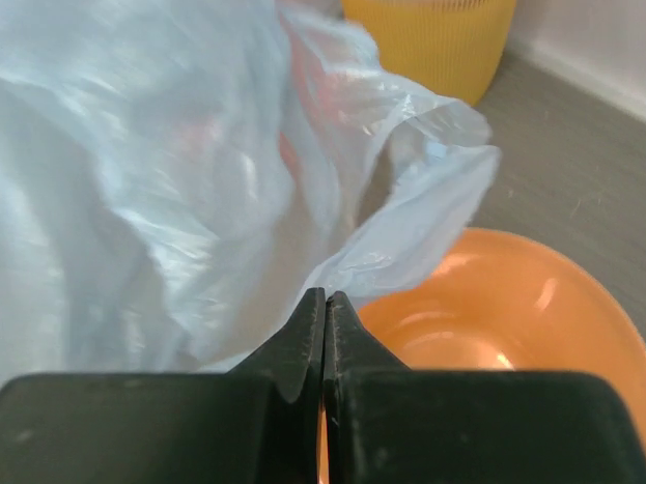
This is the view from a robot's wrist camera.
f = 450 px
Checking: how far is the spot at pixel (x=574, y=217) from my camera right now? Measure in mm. 577 mm
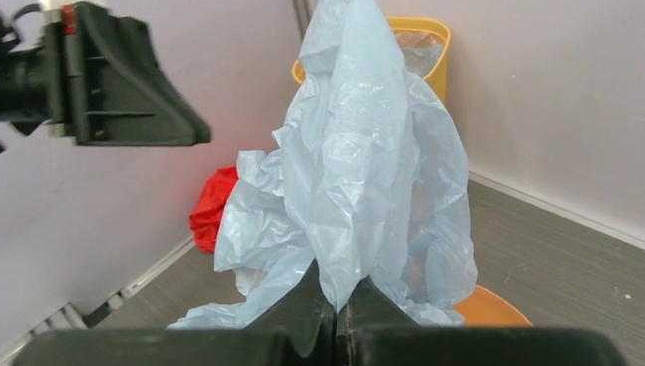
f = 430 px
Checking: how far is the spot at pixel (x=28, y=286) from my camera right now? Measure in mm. 777 mm
